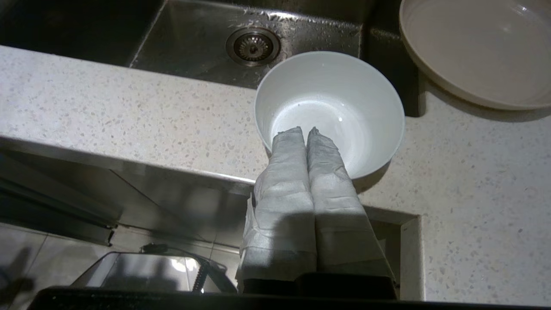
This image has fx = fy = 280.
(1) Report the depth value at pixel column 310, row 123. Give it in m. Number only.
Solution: 0.273
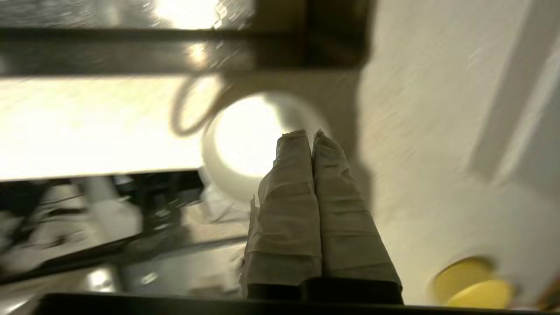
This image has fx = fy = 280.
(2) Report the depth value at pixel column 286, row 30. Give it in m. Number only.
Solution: 0.448
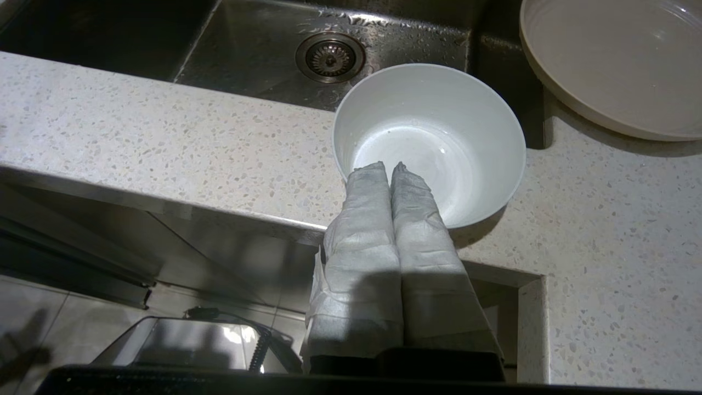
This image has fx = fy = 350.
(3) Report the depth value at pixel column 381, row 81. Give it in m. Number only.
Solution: 0.250
